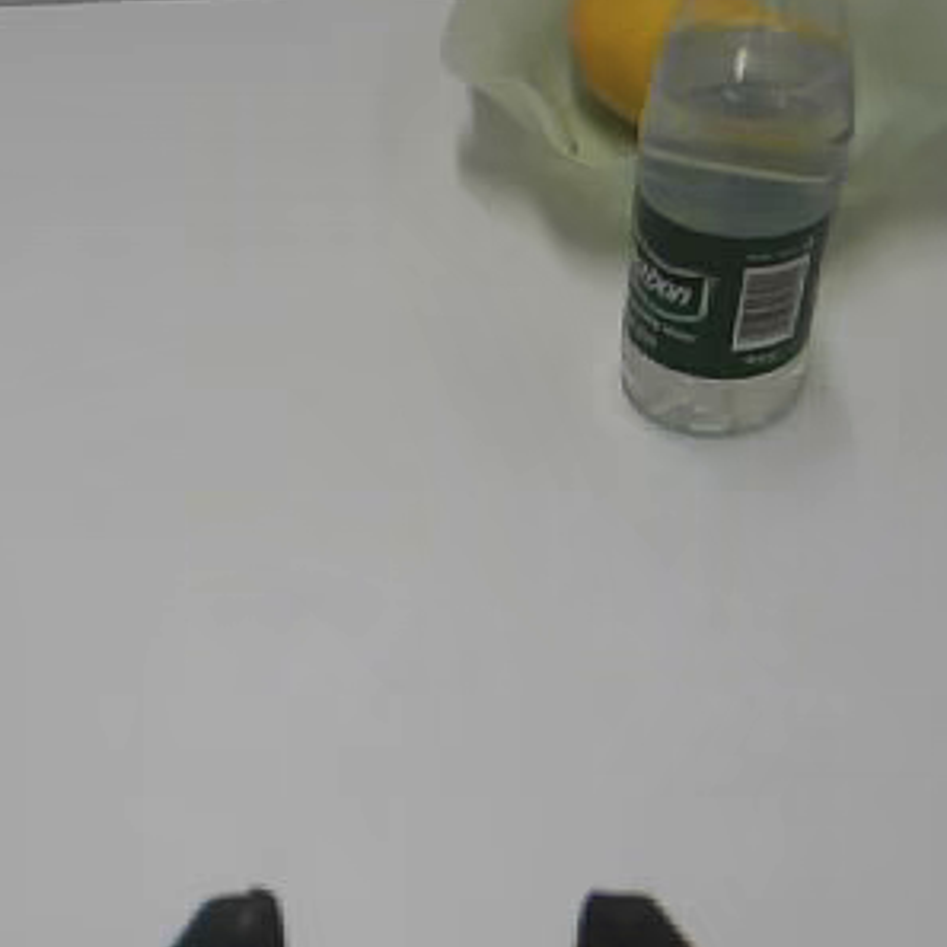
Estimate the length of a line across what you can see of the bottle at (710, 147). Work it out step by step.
Actual span ≈ 5.7 cm
Edge pixels: (639, 137), (843, 168)
Apparent span = √((843 - 639)² + (168 - 137)²) = 206 px
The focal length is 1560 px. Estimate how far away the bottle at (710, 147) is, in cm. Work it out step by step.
Depth = focal length · actual span / apparent span = 1560 · 5.7 / 206 = 43.2 cm
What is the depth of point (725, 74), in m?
0.42
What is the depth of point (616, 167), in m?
0.54
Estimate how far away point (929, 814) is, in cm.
40.1
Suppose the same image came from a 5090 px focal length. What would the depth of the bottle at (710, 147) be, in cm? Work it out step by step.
Depth = focal length · actual span / apparent span = 5090 · 5.7 / 206 = 140.8 cm
